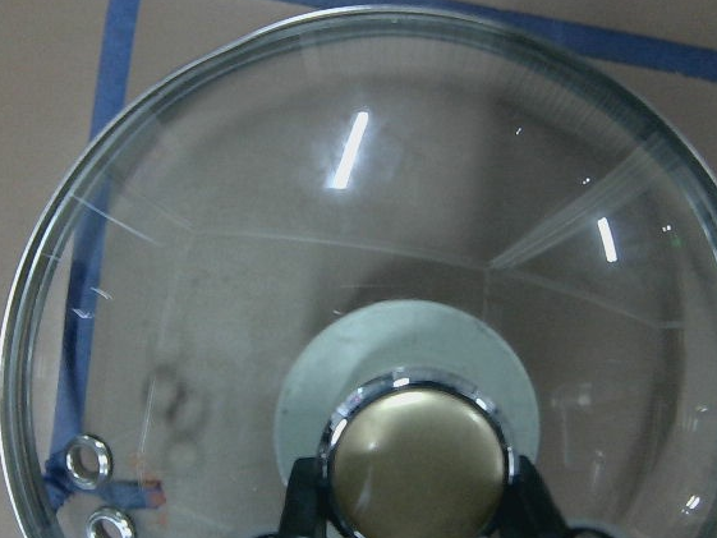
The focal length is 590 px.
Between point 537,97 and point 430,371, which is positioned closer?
point 430,371

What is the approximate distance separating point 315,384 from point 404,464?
0.127 ft

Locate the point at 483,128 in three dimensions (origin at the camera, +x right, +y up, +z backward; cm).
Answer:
(4.2, 4.7, -19.8)

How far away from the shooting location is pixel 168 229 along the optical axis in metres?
0.203

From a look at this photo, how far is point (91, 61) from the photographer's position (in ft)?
0.651

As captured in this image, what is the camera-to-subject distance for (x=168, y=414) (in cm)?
21.3

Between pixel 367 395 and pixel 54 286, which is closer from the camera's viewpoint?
pixel 367 395

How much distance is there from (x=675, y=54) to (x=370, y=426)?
160 mm

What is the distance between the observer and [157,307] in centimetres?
20.8

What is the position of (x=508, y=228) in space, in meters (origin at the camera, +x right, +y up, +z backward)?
(0.051, 0.014, -0.202)

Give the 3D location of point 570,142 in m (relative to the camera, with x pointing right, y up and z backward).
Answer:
(0.071, 0.042, -0.197)

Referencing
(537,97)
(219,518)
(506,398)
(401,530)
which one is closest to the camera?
(401,530)

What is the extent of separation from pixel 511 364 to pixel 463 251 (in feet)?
0.183

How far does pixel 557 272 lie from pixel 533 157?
0.040 m

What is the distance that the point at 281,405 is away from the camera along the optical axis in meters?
0.161

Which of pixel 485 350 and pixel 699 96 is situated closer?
pixel 485 350

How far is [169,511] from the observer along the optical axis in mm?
217

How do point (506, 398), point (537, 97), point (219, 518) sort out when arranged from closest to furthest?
1. point (506, 398)
2. point (537, 97)
3. point (219, 518)

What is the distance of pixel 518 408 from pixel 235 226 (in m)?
0.110

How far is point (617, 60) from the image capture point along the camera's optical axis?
19.5 cm

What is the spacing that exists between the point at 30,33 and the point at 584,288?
20.6cm

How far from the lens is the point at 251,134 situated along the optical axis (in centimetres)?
19.7

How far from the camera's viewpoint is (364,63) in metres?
0.190
